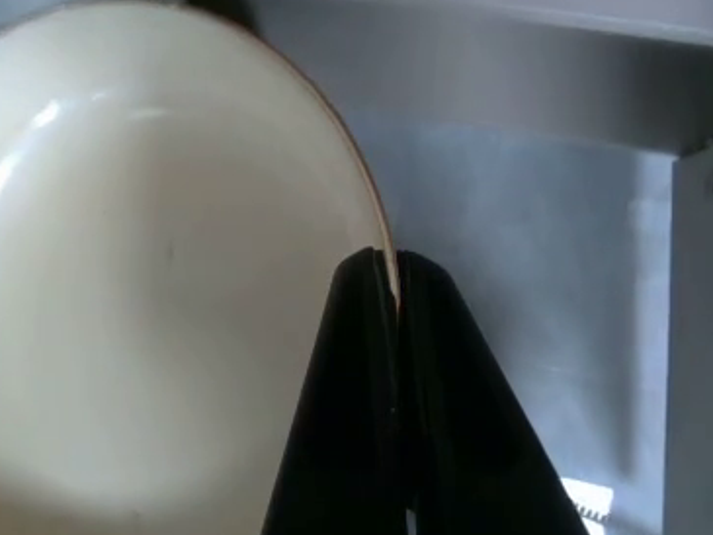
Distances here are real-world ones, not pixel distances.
The direct distance between point column 401, row 157 and point column 573, row 305 works out to 276 millimetres.
From point column 544, row 272 to point column 583, row 209 it is 86 millimetres.
distance from point column 460, row 268 to point column 626, row 383 is roughly 245 millimetres
The camera is separated from point column 544, row 272 by 769 millimetres.
Point column 620, row 309 sits 758 millimetres from the camera.
